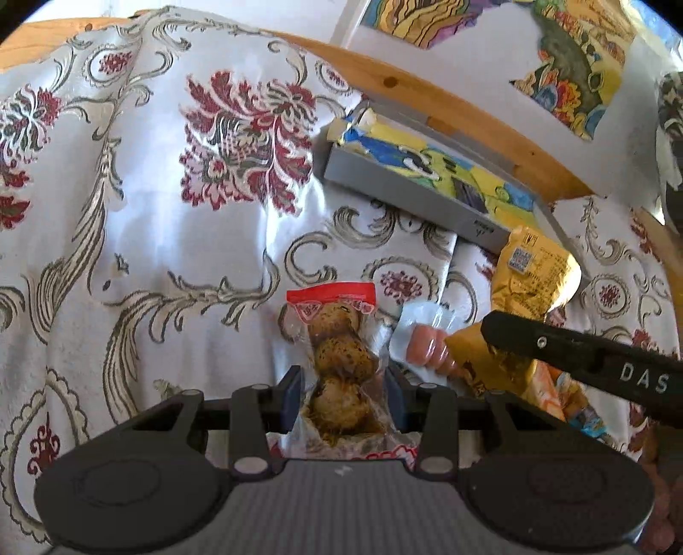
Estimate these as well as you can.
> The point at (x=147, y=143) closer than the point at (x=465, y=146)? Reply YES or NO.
YES
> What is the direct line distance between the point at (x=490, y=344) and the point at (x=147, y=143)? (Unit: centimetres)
24.7
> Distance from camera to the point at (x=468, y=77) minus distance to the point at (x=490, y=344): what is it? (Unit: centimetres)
29.0
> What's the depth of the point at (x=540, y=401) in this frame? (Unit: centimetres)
21.3
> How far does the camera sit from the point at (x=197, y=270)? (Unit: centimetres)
18.7
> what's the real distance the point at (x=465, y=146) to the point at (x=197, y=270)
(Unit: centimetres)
48.1
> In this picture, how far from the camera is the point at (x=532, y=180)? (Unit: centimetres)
49.1
